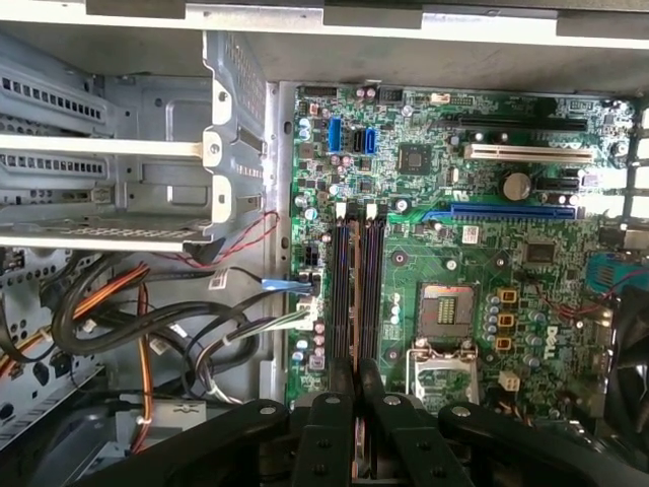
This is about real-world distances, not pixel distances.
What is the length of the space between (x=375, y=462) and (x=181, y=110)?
268mm

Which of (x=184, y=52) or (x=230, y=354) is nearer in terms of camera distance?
(x=184, y=52)

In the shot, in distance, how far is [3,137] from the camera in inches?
5.79

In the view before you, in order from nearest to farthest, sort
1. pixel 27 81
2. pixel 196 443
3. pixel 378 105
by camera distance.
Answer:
pixel 196 443 < pixel 27 81 < pixel 378 105

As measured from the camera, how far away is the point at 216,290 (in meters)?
0.30

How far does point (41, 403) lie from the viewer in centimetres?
24.9

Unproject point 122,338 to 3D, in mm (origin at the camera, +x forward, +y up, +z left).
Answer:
(233, -53, 119)

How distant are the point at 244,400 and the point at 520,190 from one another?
0.26 m

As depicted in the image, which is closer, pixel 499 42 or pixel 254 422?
pixel 254 422

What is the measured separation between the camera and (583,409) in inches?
11.81

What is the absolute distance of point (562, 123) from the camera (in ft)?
0.90

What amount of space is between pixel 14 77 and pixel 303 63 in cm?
14.9

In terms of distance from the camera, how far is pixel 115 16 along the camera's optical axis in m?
0.13

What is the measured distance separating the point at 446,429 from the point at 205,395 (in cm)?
21.1

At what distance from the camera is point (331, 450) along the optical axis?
0.09 meters

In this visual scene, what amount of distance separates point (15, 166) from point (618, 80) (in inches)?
13.66

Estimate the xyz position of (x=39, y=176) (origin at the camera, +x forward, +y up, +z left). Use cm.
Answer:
(21.5, 3.9, 15.6)

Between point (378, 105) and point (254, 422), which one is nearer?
point (254, 422)

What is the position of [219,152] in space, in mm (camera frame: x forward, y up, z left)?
(144, 34, 38)

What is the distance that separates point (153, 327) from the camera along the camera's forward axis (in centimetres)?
24.6

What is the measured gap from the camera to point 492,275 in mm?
298

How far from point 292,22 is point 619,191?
11.06 inches

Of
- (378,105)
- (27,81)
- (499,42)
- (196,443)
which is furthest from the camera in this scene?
(378,105)
